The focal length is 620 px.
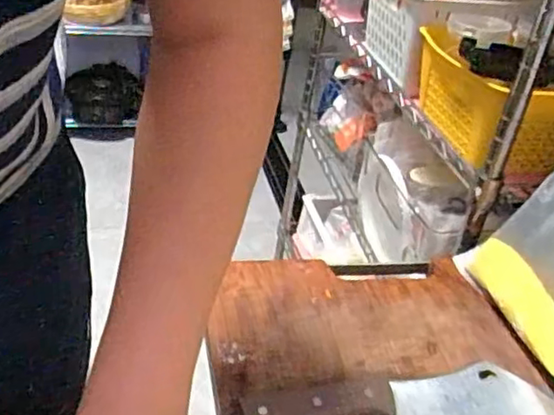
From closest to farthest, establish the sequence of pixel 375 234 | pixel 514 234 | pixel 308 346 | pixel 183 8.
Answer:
pixel 183 8, pixel 308 346, pixel 514 234, pixel 375 234

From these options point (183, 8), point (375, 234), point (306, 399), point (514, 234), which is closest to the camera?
point (183, 8)

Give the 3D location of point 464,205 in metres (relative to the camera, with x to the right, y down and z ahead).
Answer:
(0.232, -0.006, 0.800)

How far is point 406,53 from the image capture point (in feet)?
2.443

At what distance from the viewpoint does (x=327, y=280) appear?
22.35 inches

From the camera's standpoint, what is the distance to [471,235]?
641 millimetres

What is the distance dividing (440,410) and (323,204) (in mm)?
787

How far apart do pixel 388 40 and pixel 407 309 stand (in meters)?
0.381

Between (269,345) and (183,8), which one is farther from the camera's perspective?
(269,345)

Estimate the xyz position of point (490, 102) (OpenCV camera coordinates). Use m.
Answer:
(0.200, -0.101, 0.594)

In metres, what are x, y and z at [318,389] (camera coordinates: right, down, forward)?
(0.028, 0.130, 0.471)

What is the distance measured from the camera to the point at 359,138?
992mm

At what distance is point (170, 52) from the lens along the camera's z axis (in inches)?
14.04

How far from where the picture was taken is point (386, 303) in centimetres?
55.9

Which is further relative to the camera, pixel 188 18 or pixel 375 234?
pixel 375 234

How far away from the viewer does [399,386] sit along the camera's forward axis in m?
0.474

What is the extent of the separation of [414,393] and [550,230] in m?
0.193

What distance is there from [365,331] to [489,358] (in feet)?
0.317

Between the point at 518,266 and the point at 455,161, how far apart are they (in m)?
0.132

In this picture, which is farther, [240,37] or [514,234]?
[514,234]

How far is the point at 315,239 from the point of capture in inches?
47.69

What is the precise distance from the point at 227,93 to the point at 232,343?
0.222 m

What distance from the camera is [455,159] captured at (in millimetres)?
660
